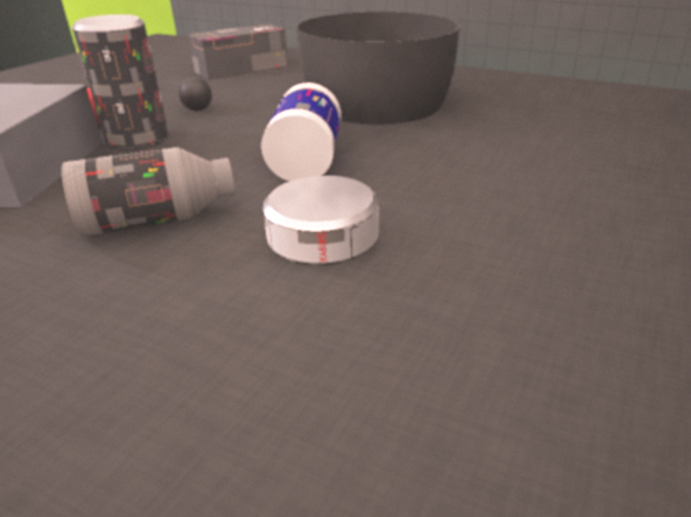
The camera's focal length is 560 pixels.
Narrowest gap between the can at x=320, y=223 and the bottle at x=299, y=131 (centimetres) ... 5.9 cm
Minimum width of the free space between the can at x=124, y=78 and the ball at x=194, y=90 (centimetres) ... 5.8 cm
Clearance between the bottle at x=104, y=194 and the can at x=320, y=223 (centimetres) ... 4.0 cm
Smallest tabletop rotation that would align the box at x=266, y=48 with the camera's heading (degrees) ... 57°
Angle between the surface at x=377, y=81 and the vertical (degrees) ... 6°
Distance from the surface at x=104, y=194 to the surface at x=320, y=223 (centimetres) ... 16.3 cm
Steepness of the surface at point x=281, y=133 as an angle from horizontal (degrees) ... 90°
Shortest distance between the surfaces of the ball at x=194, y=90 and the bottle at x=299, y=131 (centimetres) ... 13.9 cm
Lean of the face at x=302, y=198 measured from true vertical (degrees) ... 90°
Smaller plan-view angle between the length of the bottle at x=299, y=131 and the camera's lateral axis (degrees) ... 86°
